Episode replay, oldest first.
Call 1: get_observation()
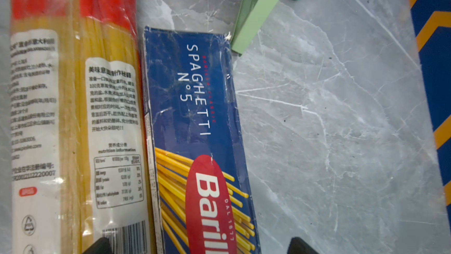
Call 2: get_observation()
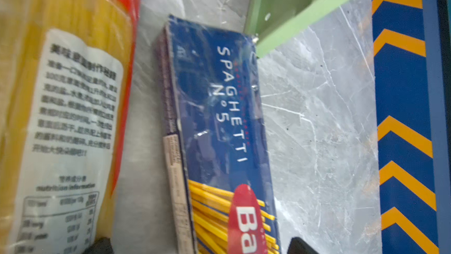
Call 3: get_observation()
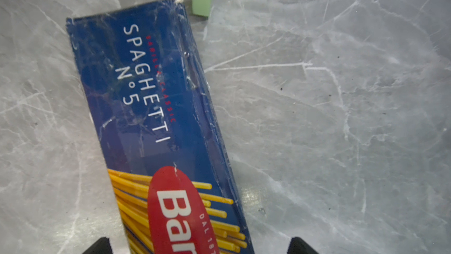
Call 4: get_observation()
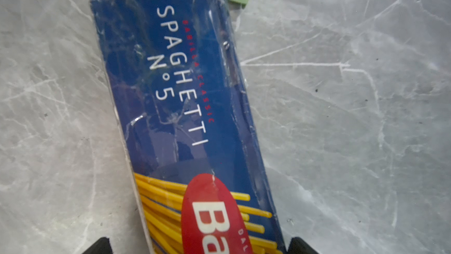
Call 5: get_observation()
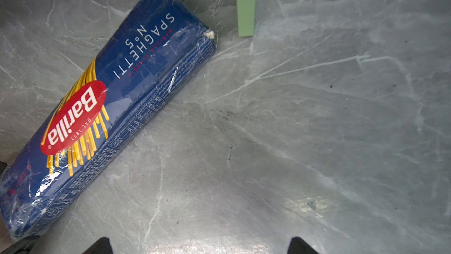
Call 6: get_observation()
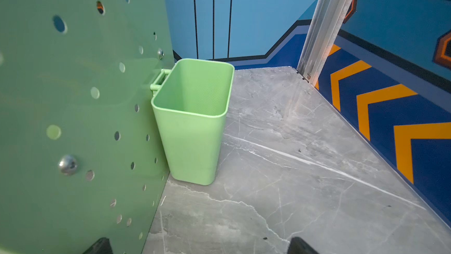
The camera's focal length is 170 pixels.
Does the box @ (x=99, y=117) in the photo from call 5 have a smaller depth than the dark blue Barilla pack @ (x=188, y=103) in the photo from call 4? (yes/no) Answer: no
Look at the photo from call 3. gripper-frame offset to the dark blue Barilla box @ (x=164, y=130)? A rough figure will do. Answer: 2 centimeters left, 5 centimeters up, 3 centimeters forward
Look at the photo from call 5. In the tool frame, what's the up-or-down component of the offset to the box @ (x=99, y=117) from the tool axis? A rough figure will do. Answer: 4 centimeters up
